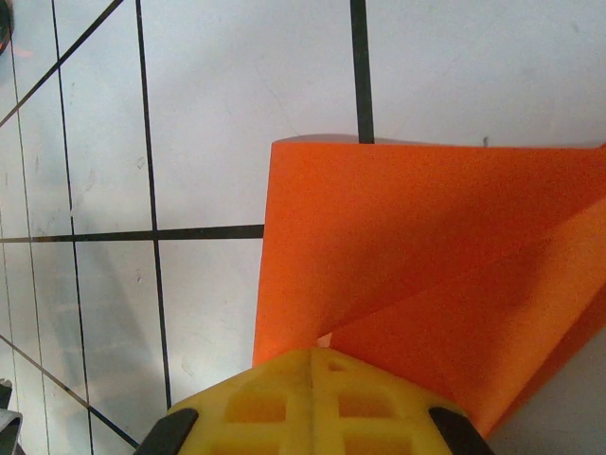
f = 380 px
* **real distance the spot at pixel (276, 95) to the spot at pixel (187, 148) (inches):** 2
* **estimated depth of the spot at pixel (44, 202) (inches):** 10
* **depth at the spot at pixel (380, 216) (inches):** 3
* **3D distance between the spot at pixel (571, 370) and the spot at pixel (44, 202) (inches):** 12
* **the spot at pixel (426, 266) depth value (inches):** 3
